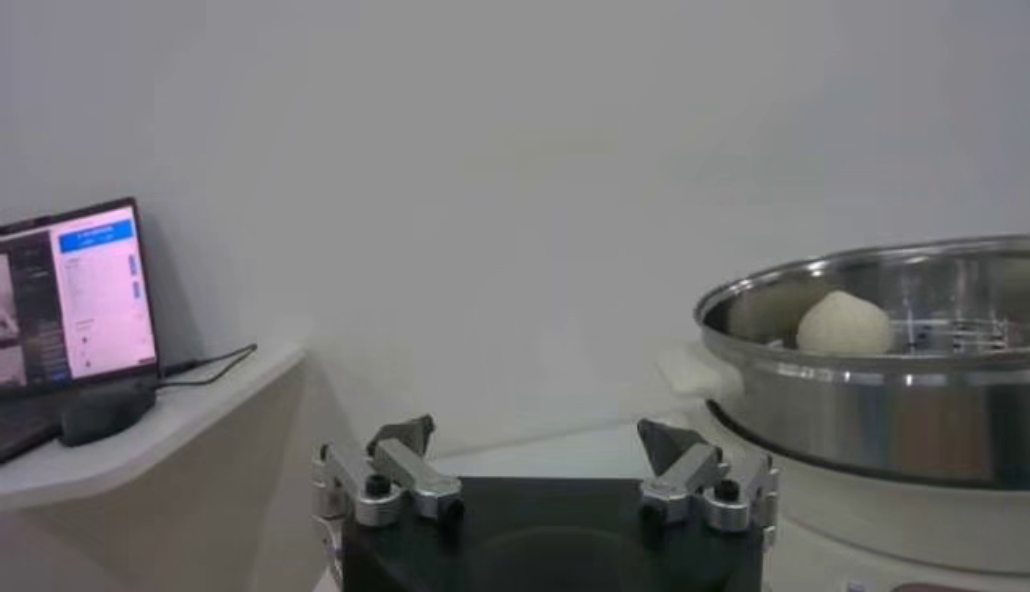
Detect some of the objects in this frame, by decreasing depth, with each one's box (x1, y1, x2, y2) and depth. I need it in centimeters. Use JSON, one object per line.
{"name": "black laptop", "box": [0, 198, 159, 462], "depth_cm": 73.0}
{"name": "black computer mouse", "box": [60, 383, 156, 447], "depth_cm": 52.7}
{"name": "white steamed bun", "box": [797, 291, 893, 356], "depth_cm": 45.1}
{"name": "metal steamer pot", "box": [695, 235, 1030, 489], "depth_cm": 27.1}

